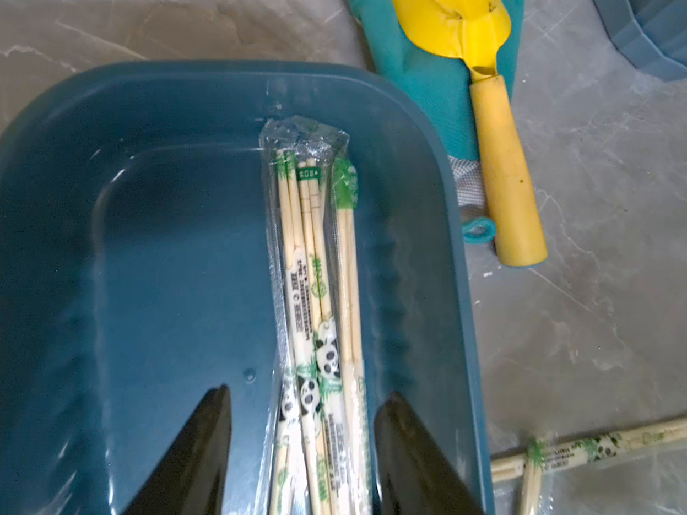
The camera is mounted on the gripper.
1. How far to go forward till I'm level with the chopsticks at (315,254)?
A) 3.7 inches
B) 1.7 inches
A) 3.7 inches
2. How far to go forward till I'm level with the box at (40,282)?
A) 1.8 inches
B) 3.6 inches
A) 1.8 inches
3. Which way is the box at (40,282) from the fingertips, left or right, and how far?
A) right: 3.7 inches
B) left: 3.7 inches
B) left: 3.7 inches
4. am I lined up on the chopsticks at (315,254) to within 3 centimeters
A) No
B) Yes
B) Yes
